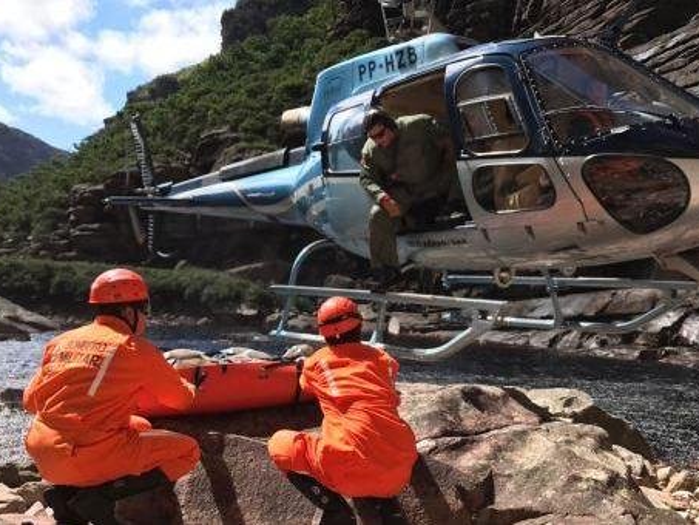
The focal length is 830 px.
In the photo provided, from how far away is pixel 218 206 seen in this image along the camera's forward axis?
11.6 m

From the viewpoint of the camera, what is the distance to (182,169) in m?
50.8

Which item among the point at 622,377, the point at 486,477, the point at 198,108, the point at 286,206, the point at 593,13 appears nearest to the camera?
the point at 486,477

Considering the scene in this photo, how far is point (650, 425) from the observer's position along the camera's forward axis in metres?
13.5

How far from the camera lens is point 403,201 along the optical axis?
799 cm

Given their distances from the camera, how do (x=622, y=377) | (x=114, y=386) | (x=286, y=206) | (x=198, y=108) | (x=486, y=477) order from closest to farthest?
(x=114, y=386) < (x=486, y=477) < (x=286, y=206) < (x=622, y=377) < (x=198, y=108)

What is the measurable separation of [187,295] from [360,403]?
38002 mm

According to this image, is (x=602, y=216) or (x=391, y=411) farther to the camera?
(x=602, y=216)

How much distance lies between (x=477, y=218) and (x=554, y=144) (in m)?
1.13

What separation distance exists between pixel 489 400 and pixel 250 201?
5.35 meters

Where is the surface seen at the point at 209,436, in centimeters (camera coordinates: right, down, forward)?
(-90, 111, 534)

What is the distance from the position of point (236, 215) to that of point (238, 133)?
42.2 m

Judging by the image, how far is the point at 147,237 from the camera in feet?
40.6

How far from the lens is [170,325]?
4004 cm

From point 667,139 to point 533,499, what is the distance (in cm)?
294

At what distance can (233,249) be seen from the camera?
156 feet

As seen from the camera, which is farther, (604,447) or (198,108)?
(198,108)

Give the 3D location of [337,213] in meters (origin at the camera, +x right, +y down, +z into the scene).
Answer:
(-0.14, -0.55, 9.33)

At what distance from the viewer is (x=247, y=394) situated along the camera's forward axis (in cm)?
561

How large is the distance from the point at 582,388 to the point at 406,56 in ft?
36.0

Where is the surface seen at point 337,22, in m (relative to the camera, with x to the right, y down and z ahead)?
(-0.95, -18.76, 64.71)

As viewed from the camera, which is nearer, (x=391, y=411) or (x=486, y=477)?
(x=391, y=411)

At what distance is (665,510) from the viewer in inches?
225
